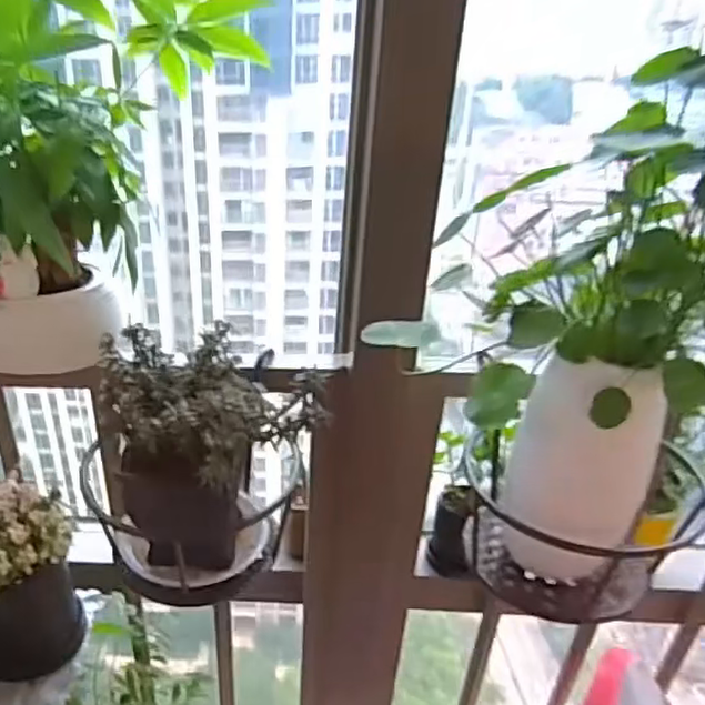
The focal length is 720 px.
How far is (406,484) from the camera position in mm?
865

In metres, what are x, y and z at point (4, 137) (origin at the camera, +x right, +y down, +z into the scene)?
(-0.299, -0.181, 0.617)

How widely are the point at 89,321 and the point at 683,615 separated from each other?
86.4 cm

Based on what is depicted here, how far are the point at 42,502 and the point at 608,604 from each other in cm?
56.8

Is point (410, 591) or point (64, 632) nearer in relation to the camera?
point (64, 632)

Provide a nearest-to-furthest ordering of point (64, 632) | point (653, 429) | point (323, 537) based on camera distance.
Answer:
point (653, 429) → point (64, 632) → point (323, 537)

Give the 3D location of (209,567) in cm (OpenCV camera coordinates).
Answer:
(-14.4, 21.8, 68.9)

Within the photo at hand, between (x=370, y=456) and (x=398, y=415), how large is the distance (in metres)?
0.060

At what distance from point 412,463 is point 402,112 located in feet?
1.231

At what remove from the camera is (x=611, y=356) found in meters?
0.608

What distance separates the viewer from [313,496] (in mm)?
870

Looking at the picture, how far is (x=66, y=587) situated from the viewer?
2.486 feet

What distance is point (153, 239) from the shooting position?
747mm

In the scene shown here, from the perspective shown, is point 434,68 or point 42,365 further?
point 42,365

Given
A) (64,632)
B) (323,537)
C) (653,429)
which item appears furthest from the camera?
(323,537)

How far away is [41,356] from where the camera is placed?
785mm

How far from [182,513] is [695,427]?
63.5 centimetres

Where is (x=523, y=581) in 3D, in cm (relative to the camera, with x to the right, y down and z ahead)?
(17.0, 23.6, 74.1)

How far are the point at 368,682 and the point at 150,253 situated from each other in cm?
70.4

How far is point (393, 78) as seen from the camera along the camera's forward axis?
67.3 centimetres

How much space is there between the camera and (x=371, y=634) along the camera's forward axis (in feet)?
3.237

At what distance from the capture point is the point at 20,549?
2.147ft
